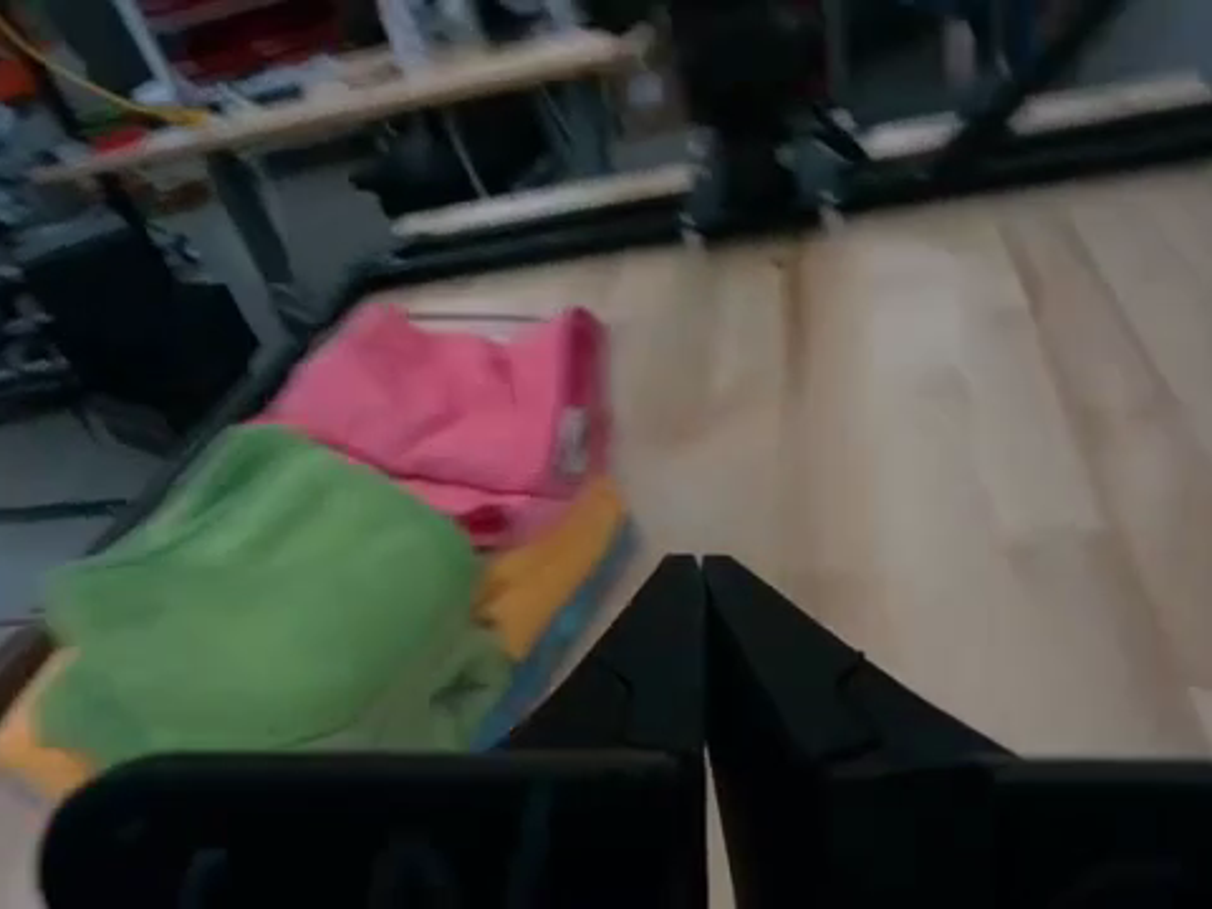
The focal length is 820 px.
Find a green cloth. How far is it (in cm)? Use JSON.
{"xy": [268, 629], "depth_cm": 25.5}
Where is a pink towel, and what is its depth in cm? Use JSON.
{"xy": [470, 412], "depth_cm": 33.1}
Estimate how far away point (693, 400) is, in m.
0.467
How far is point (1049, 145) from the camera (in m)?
0.587
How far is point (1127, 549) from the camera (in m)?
0.316
